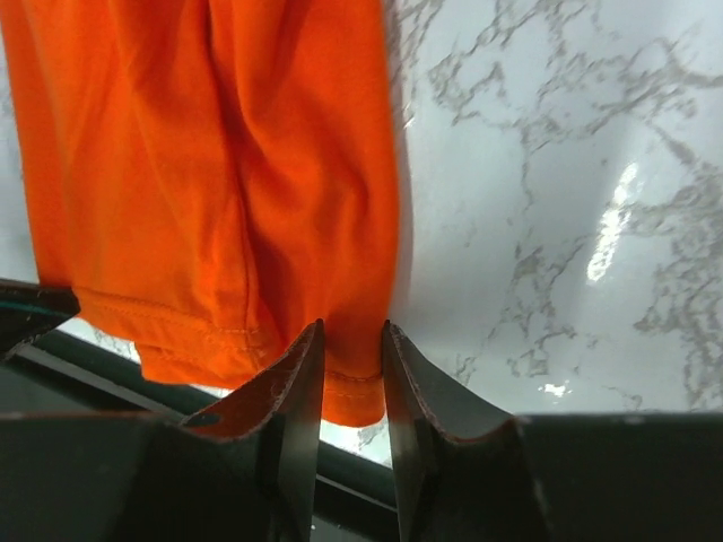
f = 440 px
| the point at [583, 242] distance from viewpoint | 121 millimetres. |
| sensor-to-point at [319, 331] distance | 137 millimetres. |
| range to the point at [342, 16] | 124 millimetres. |
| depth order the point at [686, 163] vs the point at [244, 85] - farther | The point at [244, 85]. |
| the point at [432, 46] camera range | 122 millimetres. |
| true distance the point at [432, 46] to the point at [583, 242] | 68 millimetres. |
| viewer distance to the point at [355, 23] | 124 millimetres. |
